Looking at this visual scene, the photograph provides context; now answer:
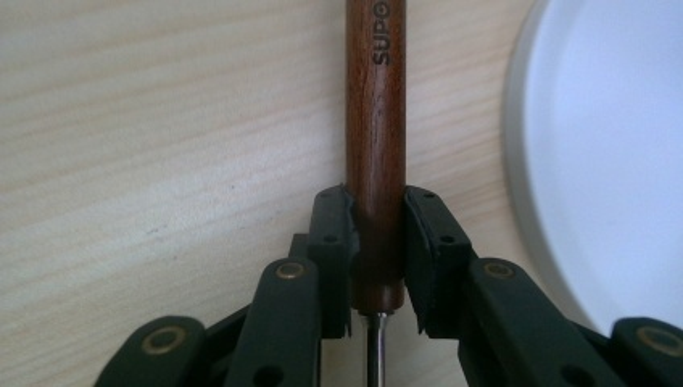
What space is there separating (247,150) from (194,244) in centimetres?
3.7

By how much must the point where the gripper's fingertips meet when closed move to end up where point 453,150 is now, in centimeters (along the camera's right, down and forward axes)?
(3.2, -2.4, 1.8)

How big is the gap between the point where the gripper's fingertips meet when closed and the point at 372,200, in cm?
2.2

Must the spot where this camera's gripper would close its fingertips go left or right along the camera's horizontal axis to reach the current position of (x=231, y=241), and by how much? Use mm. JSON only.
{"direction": "left", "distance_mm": 48}

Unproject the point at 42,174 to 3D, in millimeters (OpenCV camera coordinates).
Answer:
(-99, -6, 114)

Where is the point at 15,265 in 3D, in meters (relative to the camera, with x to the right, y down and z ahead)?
(-0.105, 0.023, 0.112)

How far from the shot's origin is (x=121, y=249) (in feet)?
0.380

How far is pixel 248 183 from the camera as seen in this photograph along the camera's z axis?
122mm

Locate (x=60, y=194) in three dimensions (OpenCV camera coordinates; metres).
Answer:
(-0.093, 0.000, 0.115)

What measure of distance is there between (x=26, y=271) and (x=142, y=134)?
0.057 m

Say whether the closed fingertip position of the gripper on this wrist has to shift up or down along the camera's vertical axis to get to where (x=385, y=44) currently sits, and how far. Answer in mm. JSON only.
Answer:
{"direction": "up", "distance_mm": 46}

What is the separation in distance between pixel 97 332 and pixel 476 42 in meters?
0.169

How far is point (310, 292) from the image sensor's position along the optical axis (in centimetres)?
6.5

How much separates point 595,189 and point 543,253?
0.029m

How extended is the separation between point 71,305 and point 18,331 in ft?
0.055

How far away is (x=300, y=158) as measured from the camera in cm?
12.5

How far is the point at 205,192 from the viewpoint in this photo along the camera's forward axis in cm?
12.0

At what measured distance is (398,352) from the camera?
0.411ft

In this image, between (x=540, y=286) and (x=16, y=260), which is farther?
(x=540, y=286)

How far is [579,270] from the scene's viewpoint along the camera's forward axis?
0.122 m

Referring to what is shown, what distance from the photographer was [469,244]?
0.240ft

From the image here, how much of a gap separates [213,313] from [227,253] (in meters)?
0.021

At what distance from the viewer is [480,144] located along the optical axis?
0.132 m
